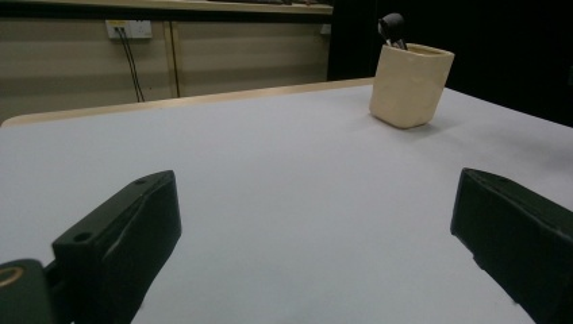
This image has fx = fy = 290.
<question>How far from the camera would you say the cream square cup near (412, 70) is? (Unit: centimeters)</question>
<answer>39.4 centimeters</answer>
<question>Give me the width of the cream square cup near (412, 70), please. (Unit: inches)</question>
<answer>3.9 inches</answer>
